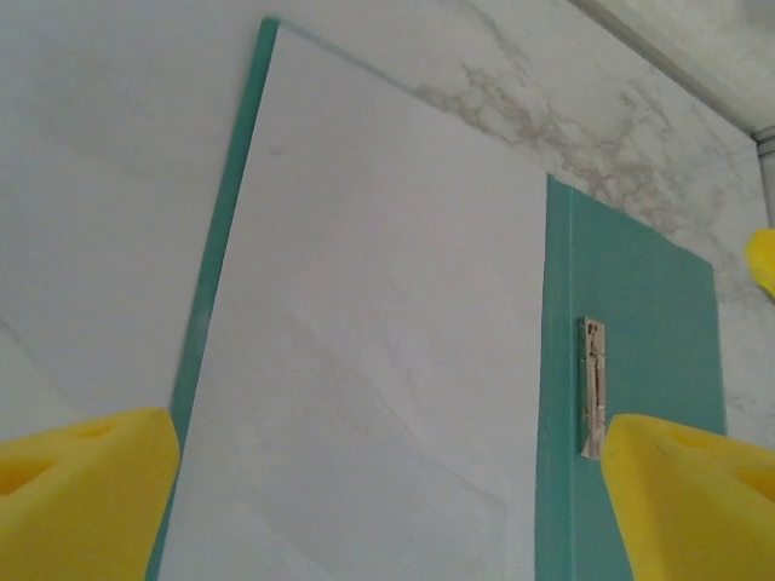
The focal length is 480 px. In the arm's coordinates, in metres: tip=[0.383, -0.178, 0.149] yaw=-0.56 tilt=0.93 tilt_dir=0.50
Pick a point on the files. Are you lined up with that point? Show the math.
Files: pixel (388, 351)
Spot straight below the gripper: (221, 422)
Gap right in the picture ≈ 0.084 m
Gap up in the picture ≈ 0.037 m
Picture right, in the arm's axes = (cos(yaw), sin(yaw)) = (cos(-0.56), sin(-0.56)) = (0.847, -0.531)
Picture up, in the arm's axes = (-sin(yaw), cos(yaw)) = (0.531, 0.847)
Move = gap right × picture right + gap up × picture up = 0.084 × (0.847, -0.531) + 0.037 × (0.531, 0.847) = (0.091, -0.013) m
Target = tip + move = (0.383, -0.178) + (0.091, -0.013) = (0.474, -0.191) m
Length of the move = √(0.091² + (-0.013)²) = 0.092 m
Lined up (within 0.02 m)? 0.092 ≥ 0.02, so no
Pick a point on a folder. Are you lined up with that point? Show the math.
Folder: pixel (636, 315)
Spot straight below the gripper: (221, 422)
Gap right in the picture ≈ 0.328 m
Gap up in the picture ≈ 0.087 m
Picture right, in the arm's axes = (cos(yaw), sin(yaw)) = (cos(-0.56), sin(-0.56)) = (0.847, -0.531)
Picture up, in the arm's axes = (-sin(yaw), cos(yaw)) = (0.531, 0.847)
Move = gap right × picture right + gap up × picture up = 0.328 × (0.847, -0.531) + 0.087 × (0.531, 0.847) = (0.324, -0.100) m
Target = tip + move = (0.383, -0.178) + (0.324, -0.100) = (0.707, -0.278) m
Length of the move = √(0.324² + (-0.100)²) = 0.339 m
Lined up (within 0.02 m)? 0.339 ≥ 0.02, so no
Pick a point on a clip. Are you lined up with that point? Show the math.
Clip: pixel (590, 387)
Spot straight below the gripper: (221, 422)
Gap right in the picture ≈ 0.248 m
Gap up in the picture ≈ 0.024 m
Picture right, in the arm's axes = (cos(yaw), sin(yaw)) = (cos(-0.56), sin(-0.56)) = (0.847, -0.531)
Picture up, in the arm's axes = (-sin(yaw), cos(yaw)) = (0.531, 0.847)
Move = gap right × picture right + gap up × picture up = 0.248 × (0.847, -0.531) + 0.024 × (0.531, 0.847) = (0.223, -0.111) m
Target = tip + move = (0.383, -0.178) + (0.223, -0.111) = (0.606, -0.289) m
Length of the move = √(0.223² + (-0.111)²) = 0.249 m
Lined up (within 0.02 m)? 0.249 ≥ 0.02, so no
